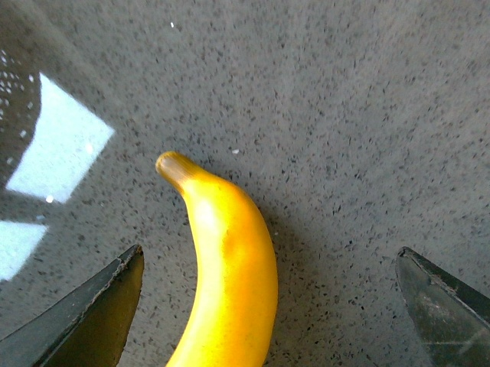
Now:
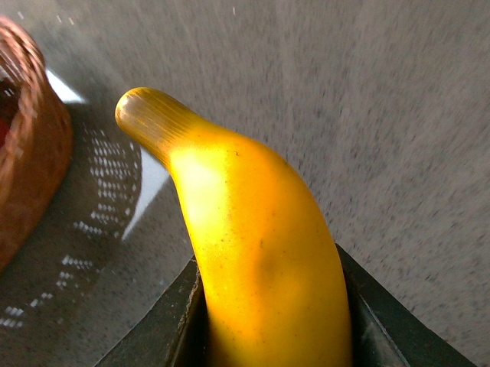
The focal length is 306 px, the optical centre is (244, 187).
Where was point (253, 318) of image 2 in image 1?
moved
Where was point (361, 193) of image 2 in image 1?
[289, 89]
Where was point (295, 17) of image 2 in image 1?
out of view
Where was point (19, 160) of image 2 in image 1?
out of view
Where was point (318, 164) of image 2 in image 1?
[241, 56]
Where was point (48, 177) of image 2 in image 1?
out of view
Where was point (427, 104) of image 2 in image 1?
out of view
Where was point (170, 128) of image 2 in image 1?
moved
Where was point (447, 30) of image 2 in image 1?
out of view
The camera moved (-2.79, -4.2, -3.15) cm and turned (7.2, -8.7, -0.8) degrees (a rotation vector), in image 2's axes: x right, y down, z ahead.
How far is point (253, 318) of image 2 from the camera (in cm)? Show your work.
In image 1: it moved, so can't triangulate
Depth by eye ≈ 6.5 cm
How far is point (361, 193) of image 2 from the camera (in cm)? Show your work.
In image 1: (289, 89)
Lens distortion: small
Corrected for the turn = (289, 89) rotated by (-7.2, 8.7, 0.8) degrees = (337, 128)
Disparity in y = 128 - 193 = -65 px
Pixels from centre = 128 - 187 = -59 px
Depth = (focal length · move down - pixels from centre · move ahead) / disparity = (306 · (-4.2) - (-59) · (-3.15)) / (-65) = (-1285.2 - 185.85) / (-65) = -1471.05 / (-65) = 22.6 cm
